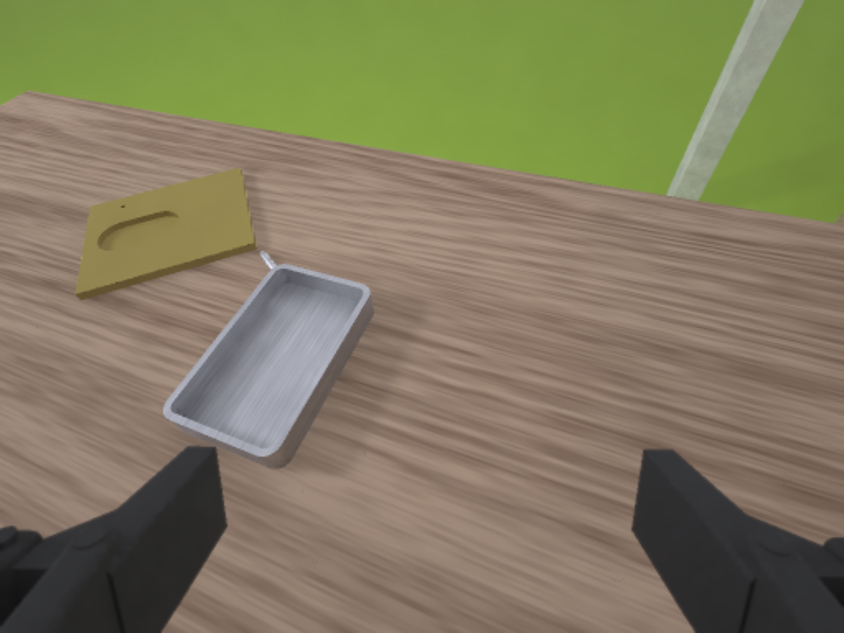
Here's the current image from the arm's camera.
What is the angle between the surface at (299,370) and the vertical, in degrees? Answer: 90
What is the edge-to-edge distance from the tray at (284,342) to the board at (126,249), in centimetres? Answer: 6.9
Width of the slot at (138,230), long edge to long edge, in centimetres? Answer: 5.1
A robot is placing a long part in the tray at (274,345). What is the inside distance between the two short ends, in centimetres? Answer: 16.1
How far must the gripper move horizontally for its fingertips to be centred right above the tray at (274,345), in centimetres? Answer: 22.4
